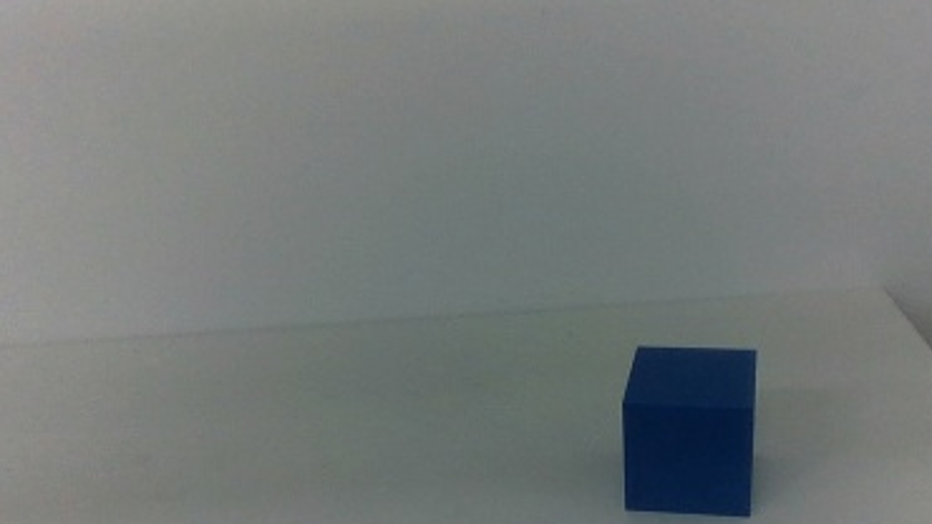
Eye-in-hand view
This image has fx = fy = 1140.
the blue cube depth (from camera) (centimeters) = 44
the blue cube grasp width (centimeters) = 5
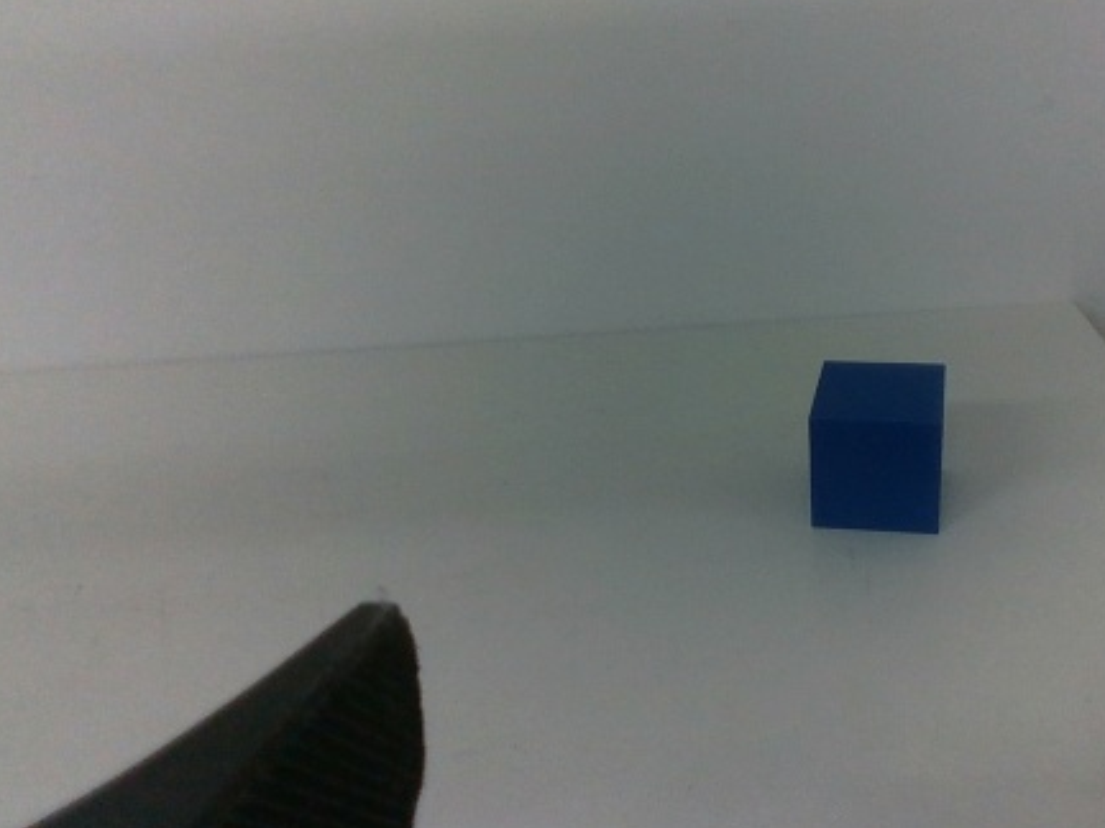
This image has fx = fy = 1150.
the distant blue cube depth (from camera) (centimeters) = 44
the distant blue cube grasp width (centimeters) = 5
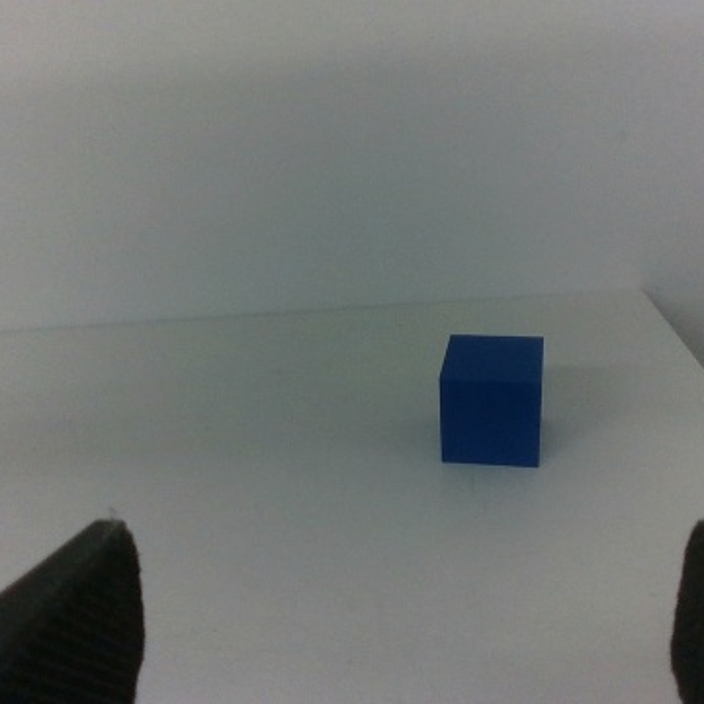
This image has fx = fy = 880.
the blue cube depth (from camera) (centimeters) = 44
